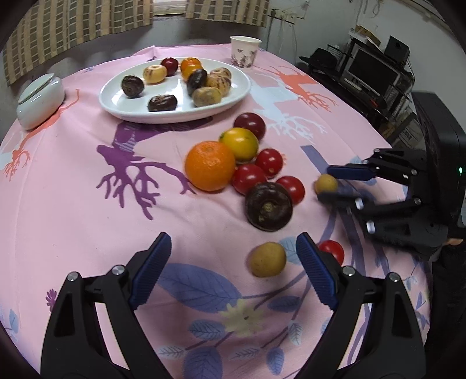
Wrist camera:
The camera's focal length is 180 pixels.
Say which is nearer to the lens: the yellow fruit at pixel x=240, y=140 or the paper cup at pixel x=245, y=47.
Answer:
The yellow fruit.
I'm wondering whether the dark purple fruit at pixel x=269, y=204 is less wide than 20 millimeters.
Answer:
Nope.
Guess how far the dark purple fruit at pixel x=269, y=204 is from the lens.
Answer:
143 millimeters.
